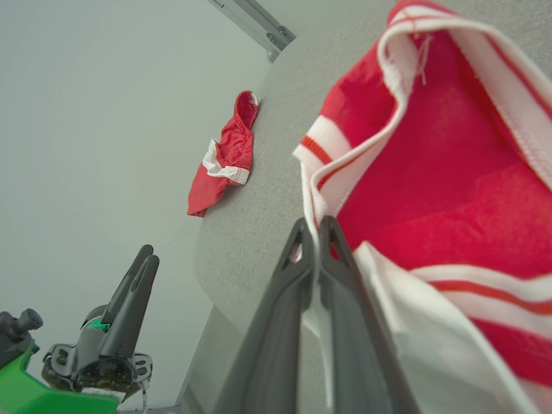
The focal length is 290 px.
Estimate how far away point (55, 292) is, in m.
0.696
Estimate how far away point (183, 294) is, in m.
0.885
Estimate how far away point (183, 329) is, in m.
0.897
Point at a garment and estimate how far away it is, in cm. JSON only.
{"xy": [224, 169], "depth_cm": 42.6}
